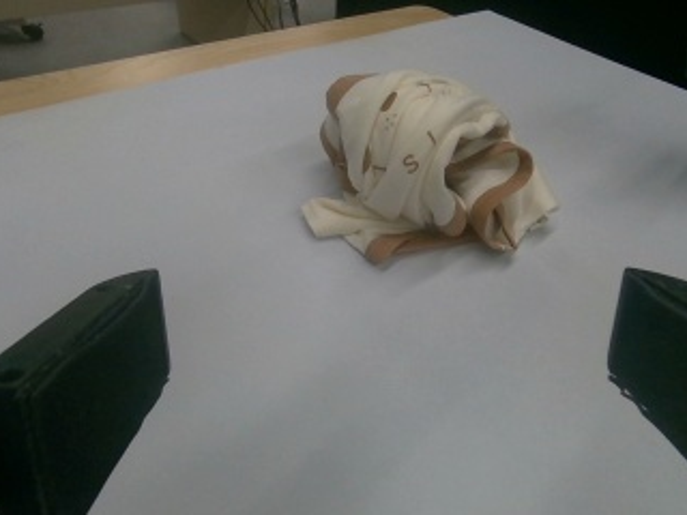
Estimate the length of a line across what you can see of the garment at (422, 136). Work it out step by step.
Actual span ≈ 9.3 cm
Edge pixels: (417, 71), (432, 247)
Apparent span = √((432 - 417)² + (247 - 71)²) = 177 px
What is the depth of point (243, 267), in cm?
23.0
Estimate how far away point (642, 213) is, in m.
0.30
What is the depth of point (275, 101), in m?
0.36
